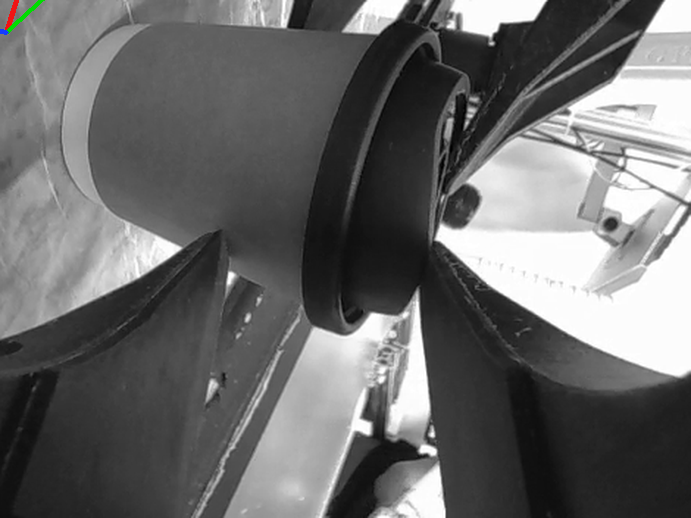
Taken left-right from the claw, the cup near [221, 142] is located 23 mm left.
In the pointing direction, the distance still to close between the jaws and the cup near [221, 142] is 13 mm.
